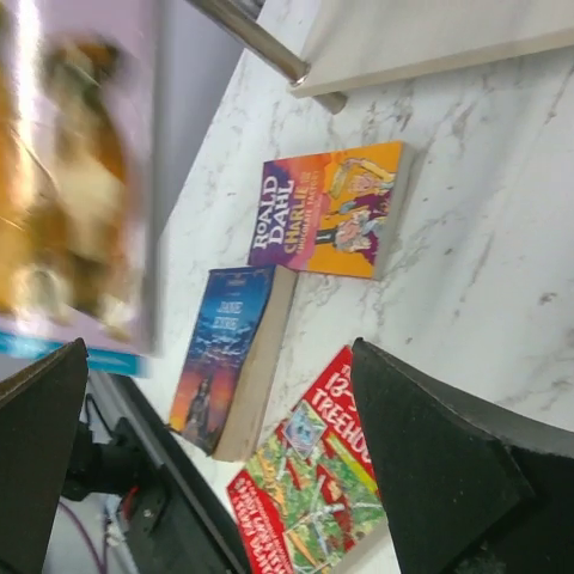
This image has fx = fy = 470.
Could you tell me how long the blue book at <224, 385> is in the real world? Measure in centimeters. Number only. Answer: 20.3
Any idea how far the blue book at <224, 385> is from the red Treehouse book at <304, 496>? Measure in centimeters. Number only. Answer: 14.7
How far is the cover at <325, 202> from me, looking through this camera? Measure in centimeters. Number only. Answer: 48.4
